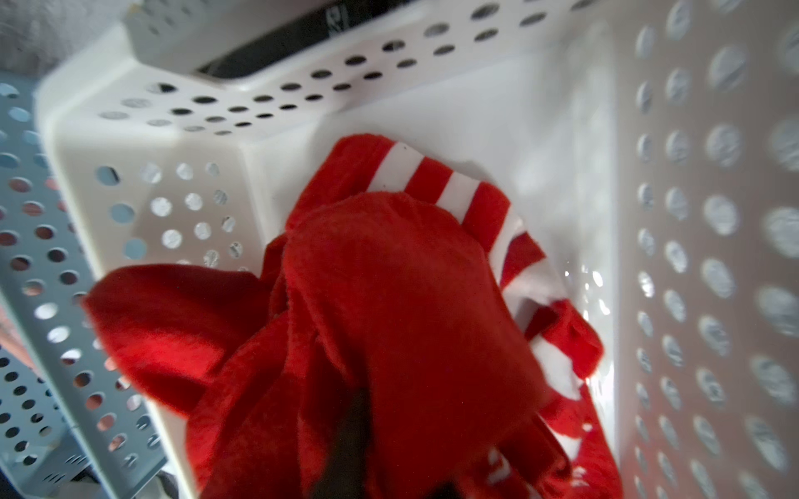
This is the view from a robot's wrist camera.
To aim the arm at the white basket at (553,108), jog it 6.7 centimeters to the right and 8.3 centimeters up.
From where the picture was taken, the white basket is about 11.4 centimeters away.
